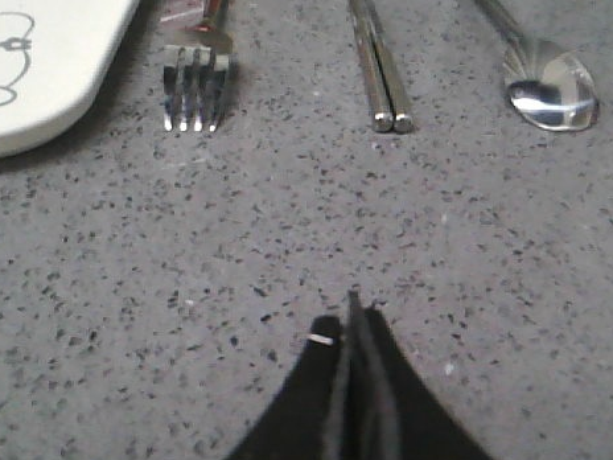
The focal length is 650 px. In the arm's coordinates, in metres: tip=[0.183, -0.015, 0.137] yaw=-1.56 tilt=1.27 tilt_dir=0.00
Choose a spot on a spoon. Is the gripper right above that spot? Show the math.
Spoon: pixel (550, 87)
Going straight down, the gripper lands at: (351, 455)
Gap right in the picture ~ 0.078 m
Gap up in the picture ~ 0.145 m
Picture right, in the arm's axes = (cos(yaw), sin(yaw)) = (cos(-1.56), sin(-1.56)) = (0.011, -1.000)
Picture up, in the arm's axes = (-sin(yaw), cos(yaw)) = (1.000, 0.011)
Move = gap right * picture right + gap up * picture up = 0.078 * (0.011, -1.000) + 0.145 * (1.000, 0.011) = (0.146, -0.076) m
Target = tip + move = (0.183, -0.015) + (0.146, -0.076) = (0.329, -0.091) m
Length of the move = sqrt(0.146**2 + (-0.076)**2) = 0.165 m
Lined up (within 0.02 m)? 0.165 >= 0.02, so no
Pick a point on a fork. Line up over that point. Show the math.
Fork: pixel (198, 54)
Going straight down, the gripper lands at: (351, 455)
Gap right in the picture ~ -0.052 m
Gap up in the picture ~ 0.141 m
Picture right, in the arm's axes = (cos(yaw), sin(yaw)) = (cos(-1.56), sin(-1.56)) = (0.011, -1.000)
Picture up, in the arm's axes = (-sin(yaw), cos(yaw)) = (1.000, 0.011)
Move = gap right * picture right + gap up * picture up = -0.052 * (0.011, -1.000) + 0.141 * (1.000, 0.011) = (0.140, 0.054) m
Target = tip + move = (0.183, -0.015) + (0.140, 0.054) = (0.323, 0.039) m
Length of the move = sqrt(0.140**2 + 0.054**2) = 0.150 m
Lined up before moving (within 0.02 m)? 0.150 >= 0.02, so no
